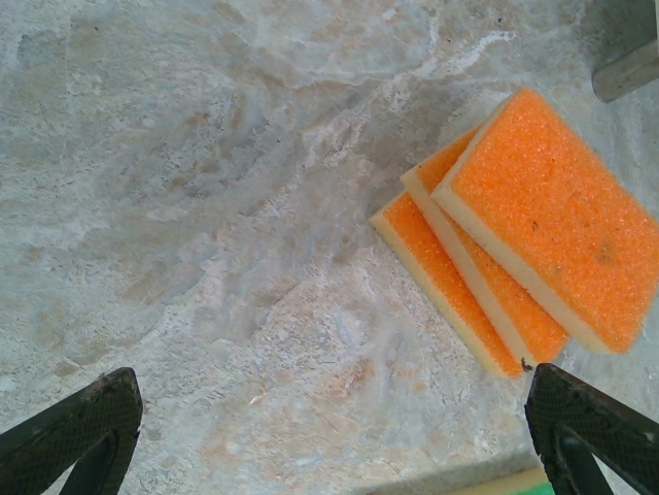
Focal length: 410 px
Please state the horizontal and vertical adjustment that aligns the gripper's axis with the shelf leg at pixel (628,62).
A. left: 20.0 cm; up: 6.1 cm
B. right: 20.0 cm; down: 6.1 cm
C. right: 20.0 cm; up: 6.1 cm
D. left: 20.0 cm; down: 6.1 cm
C
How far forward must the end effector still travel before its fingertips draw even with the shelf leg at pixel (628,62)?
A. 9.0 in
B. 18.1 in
A
